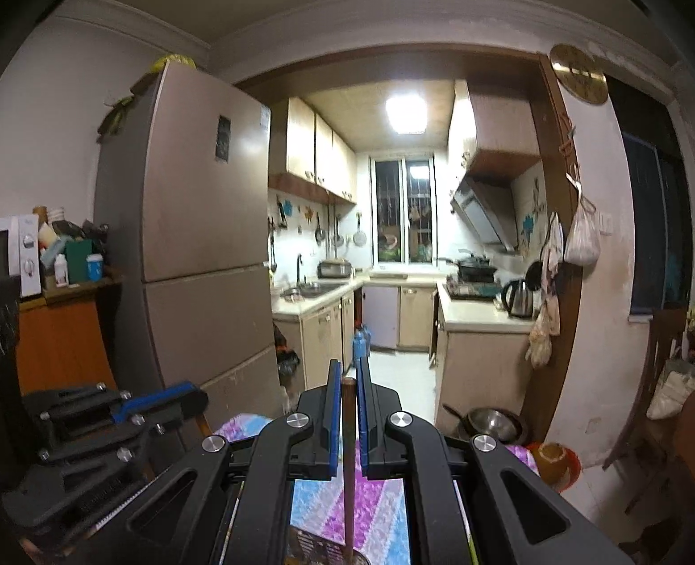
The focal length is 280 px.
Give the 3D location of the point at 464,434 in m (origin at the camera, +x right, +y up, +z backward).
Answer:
(0.587, -0.748, -1.126)

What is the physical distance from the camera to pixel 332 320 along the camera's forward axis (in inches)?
79.08

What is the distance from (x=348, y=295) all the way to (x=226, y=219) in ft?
5.36

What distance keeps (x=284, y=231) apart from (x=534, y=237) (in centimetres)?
197.3

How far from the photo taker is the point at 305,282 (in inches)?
102.55

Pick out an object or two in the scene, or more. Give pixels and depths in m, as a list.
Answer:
- metal bowl (491,425): 1.161 m
- tall fridge (201,257): 0.759 m

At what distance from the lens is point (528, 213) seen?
1.41 metres

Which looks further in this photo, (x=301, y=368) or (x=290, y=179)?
(x=290, y=179)

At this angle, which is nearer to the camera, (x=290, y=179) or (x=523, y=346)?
(x=523, y=346)

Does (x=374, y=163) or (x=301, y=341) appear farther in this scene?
(x=374, y=163)

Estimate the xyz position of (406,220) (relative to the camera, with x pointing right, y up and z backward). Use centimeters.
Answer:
(71.8, 75.5, -323.2)

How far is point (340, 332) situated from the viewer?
7.244ft

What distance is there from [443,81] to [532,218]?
43.40 inches

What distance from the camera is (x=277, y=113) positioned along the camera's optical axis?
1588mm

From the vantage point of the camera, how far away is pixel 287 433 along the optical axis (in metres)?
0.07

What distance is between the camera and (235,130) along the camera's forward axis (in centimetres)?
82.7

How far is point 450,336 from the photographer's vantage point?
129.4cm

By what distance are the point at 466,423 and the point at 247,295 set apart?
116.9 cm
